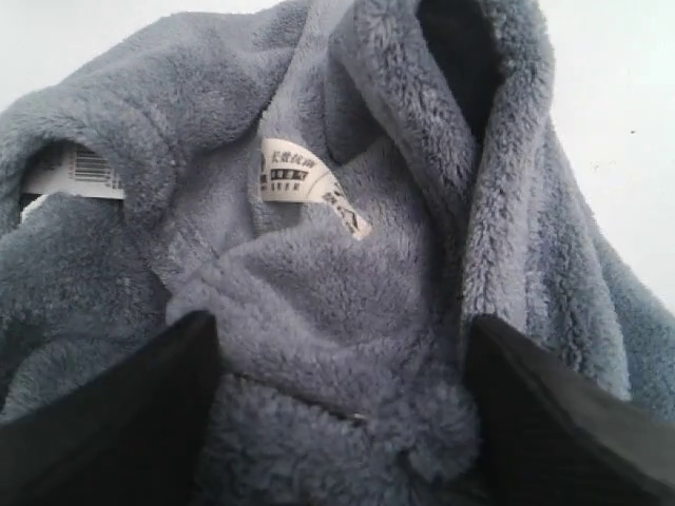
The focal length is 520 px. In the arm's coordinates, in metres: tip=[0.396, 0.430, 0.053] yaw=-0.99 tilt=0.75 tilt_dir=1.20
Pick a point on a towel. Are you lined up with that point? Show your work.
Towel: at (345, 174)
Going straight down, the gripper lands at: (343, 377)
Error right in the picture ≈ -0.013 m
Error up in the picture ≈ 0.060 m
Picture right, in the arm's axes = (cos(yaw), sin(yaw)) = (cos(-0.99), sin(-0.99)) = (0.549, -0.836)
Picture up, in the arm's axes = (-sin(yaw), cos(yaw)) = (0.836, 0.549)
Move = error right * picture right + error up * picture up = -0.013 * (0.549, -0.836) + 0.060 * (0.836, 0.549) = (0.043, 0.044) m
Goal = tip + move = (0.396, 0.430) + (0.043, 0.044) = (0.439, 0.474) m
Length of the move = sqrt(0.043^2 + 0.044^2) = 0.062 m
Lined up (within 0.02 m)? 0.062 >= 0.02, so no
